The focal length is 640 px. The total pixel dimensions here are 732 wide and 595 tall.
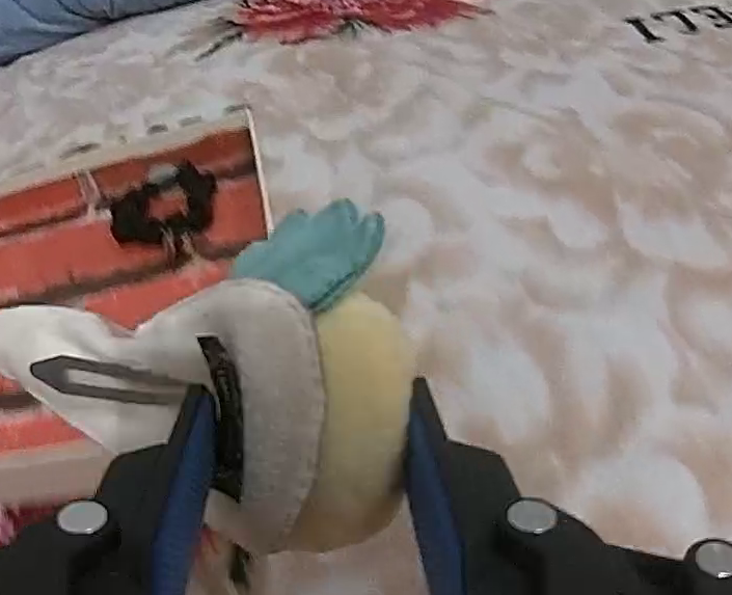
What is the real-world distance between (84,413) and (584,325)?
0.637ft

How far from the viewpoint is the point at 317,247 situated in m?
0.125

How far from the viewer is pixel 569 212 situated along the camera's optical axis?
30.7 cm

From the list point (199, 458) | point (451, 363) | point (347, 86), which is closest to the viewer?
point (199, 458)

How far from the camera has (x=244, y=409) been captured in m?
0.109

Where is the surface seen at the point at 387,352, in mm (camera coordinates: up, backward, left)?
(-10, -110, -4)

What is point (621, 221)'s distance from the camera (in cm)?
29.6

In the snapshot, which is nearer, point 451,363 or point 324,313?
point 324,313

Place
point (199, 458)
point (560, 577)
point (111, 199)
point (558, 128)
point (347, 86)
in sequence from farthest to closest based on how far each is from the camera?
point (347, 86)
point (111, 199)
point (558, 128)
point (199, 458)
point (560, 577)

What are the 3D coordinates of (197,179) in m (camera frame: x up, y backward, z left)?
(0.070, -0.368, 0.100)

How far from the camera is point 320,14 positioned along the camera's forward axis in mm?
580

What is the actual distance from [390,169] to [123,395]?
25.2 cm

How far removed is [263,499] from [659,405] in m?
0.174

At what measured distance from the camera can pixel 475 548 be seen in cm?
7.8

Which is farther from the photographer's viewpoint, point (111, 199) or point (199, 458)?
point (111, 199)

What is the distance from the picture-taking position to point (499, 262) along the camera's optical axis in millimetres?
293

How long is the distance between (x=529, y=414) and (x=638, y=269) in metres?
0.091

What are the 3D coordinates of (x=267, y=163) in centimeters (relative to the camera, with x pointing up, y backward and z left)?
(8.5, -40.0, 6.3)

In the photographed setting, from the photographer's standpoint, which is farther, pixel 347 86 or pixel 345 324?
pixel 347 86

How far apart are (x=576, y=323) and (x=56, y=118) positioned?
0.480 m

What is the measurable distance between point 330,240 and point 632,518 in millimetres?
147

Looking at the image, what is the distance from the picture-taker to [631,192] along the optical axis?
0.308 m

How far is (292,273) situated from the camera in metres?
0.120
